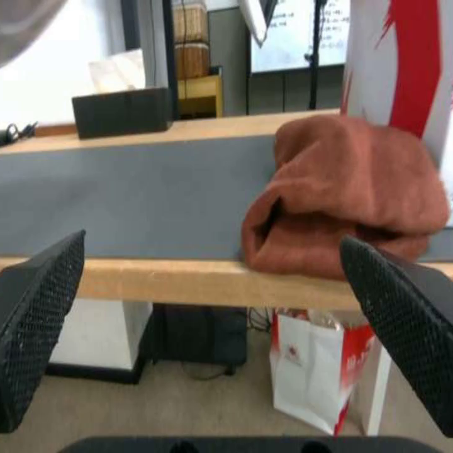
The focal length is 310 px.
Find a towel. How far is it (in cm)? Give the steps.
Location: (348, 189)
Edge pixels: (264, 190), (449, 208)
Span in pixels = sqrt((449 - 264)^2 + (208 - 190)^2) = 186 px
Actual span: about 11.5 cm
Distance = focal length * actual span / span in pixels = 310 * 11.5 / 186 = 19.2 cm
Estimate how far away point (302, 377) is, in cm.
89.4
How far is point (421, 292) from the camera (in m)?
0.083
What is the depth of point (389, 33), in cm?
27.5
